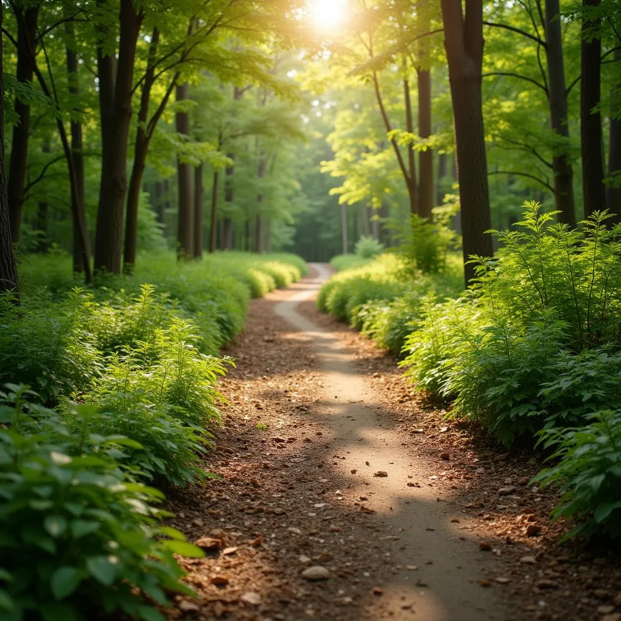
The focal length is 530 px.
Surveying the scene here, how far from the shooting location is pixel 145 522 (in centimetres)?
351

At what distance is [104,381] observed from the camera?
201 inches

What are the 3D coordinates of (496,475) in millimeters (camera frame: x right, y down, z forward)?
(1679, 1493, 4809)

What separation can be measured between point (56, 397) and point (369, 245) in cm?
3334

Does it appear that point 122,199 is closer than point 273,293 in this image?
Yes

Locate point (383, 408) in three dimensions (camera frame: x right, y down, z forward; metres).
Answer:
(0.97, 1.30, 7.08)

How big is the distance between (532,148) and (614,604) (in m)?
10.8

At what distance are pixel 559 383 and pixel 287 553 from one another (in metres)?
2.75

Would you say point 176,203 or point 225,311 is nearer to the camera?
point 225,311

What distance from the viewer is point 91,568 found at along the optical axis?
218cm

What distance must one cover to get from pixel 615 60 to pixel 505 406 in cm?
734

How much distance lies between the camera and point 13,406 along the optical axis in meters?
4.89

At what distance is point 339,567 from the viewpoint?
3.45 meters

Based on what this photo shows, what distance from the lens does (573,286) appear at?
5.86m

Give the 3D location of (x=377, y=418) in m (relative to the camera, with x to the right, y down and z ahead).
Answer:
(0.84, 1.36, 6.68)

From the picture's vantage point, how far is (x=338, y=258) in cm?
4962

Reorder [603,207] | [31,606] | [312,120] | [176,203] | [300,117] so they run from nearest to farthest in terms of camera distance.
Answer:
[31,606]
[603,207]
[300,117]
[176,203]
[312,120]

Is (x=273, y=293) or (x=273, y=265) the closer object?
(x=273, y=293)

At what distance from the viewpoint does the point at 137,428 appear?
403 centimetres

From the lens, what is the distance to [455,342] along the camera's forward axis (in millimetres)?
6426

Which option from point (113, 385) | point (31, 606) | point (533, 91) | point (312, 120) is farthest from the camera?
point (312, 120)

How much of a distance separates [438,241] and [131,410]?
36.9ft

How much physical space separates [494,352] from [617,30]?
575cm
